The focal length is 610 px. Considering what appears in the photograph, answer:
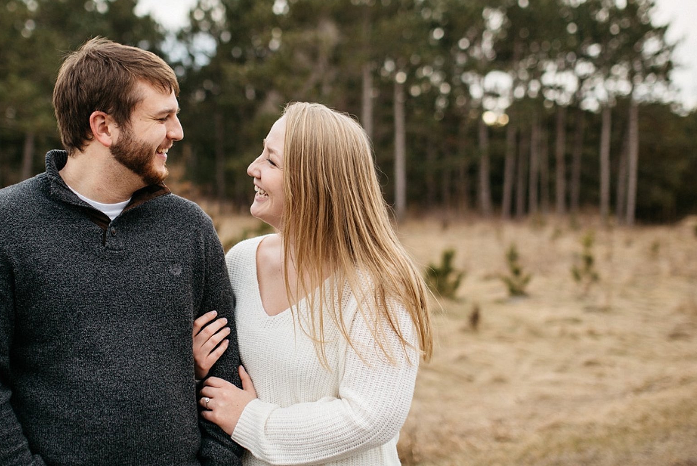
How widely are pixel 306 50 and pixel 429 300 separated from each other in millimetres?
19474

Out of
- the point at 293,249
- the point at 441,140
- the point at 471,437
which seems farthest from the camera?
the point at 441,140

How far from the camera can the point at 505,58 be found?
27081 mm

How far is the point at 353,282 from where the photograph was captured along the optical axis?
1641 mm

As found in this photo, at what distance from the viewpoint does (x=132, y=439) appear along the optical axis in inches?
58.9

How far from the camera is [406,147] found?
31202 mm

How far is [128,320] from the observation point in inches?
59.6

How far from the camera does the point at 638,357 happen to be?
731cm

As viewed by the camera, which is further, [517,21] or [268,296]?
[517,21]

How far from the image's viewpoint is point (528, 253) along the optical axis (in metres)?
15.3

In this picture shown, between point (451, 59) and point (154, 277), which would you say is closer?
point (154, 277)

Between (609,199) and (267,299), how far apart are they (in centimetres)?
3597

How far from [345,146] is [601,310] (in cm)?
881

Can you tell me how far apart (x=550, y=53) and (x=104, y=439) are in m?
27.5

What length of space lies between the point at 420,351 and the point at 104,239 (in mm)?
926

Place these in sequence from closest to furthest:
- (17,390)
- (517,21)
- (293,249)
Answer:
(17,390) → (293,249) → (517,21)

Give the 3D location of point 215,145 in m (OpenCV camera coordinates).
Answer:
(-6.45, -4.23, 28.60)

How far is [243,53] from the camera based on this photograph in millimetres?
26139

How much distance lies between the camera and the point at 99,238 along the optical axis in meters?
1.54

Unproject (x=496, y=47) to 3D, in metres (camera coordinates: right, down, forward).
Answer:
(6.23, -7.93, 26.38)

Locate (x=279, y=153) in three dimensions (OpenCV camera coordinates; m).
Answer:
(-0.20, -0.23, 1.73)

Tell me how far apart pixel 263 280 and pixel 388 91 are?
1033 inches

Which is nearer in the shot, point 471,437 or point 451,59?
point 471,437
